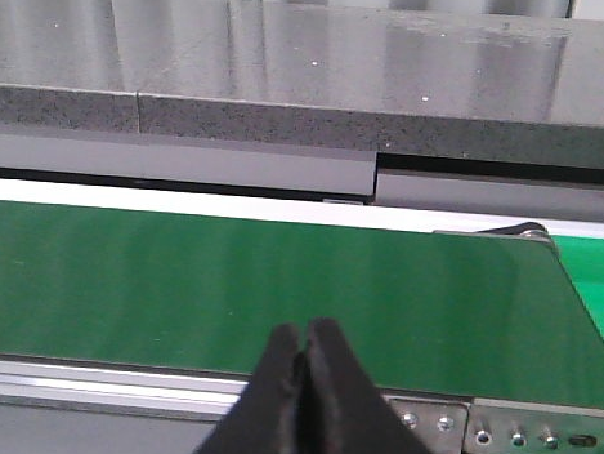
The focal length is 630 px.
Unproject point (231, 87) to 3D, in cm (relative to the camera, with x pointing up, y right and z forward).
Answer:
(13.4, -6.8, 60.2)

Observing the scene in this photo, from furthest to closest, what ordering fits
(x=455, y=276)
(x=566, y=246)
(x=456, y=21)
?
(x=456, y=21) → (x=566, y=246) → (x=455, y=276)

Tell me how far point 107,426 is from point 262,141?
1.004 ft

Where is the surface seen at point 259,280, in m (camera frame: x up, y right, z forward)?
(-0.030, -0.024, 0.355)

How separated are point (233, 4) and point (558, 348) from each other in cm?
84.2

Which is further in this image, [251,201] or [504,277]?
[251,201]

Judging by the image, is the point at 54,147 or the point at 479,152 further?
the point at 54,147

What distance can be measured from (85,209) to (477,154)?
0.338m

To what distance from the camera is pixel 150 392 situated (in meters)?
0.292

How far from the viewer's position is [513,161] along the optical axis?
567 millimetres

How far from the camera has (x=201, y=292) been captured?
0.343 m

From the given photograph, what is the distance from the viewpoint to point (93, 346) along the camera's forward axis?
0.300m

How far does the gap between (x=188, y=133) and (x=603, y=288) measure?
0.370m

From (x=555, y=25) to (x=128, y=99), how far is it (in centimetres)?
73.6

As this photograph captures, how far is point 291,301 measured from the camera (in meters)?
0.339

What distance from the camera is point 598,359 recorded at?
1.017 ft

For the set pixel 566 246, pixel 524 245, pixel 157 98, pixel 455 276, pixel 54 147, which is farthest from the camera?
pixel 54 147

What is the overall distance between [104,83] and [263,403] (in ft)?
1.828

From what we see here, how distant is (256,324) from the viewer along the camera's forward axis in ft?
1.053

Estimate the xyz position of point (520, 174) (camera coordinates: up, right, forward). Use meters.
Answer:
(0.049, 0.206, 0.597)

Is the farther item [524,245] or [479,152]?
[479,152]

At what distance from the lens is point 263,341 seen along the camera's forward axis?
30.9 centimetres

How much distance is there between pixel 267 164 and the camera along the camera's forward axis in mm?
599
